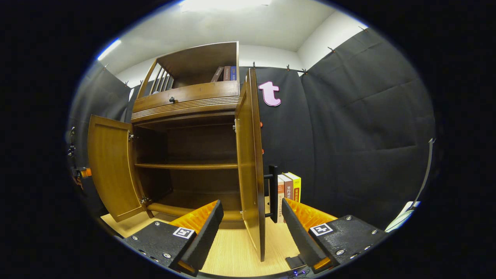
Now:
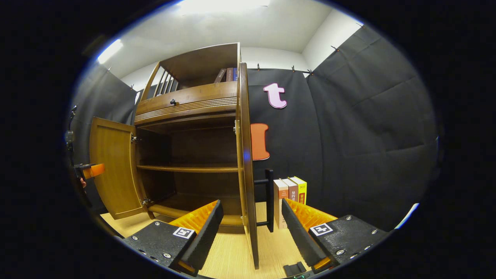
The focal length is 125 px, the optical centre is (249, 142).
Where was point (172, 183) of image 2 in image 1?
[168, 181]
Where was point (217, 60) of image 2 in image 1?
[215, 58]
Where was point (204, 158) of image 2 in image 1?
[200, 155]
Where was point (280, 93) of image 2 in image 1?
[274, 91]
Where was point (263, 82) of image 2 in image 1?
[258, 80]
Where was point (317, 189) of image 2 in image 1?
[309, 184]
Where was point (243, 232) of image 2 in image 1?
[244, 227]
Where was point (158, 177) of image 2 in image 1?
[155, 175]
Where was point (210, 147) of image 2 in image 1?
[206, 144]
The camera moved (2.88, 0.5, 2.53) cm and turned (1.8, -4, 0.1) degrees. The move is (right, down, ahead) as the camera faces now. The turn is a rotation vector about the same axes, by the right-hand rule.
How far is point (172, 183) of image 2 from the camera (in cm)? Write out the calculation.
Match in image 1: (168, 181)
Lens distortion: too large to triangulate
Estimated depth: about 79.9 cm
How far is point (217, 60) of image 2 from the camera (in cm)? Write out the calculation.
Match in image 1: (215, 58)
Lens distortion: too large to triangulate
Estimated depth: about 73.1 cm
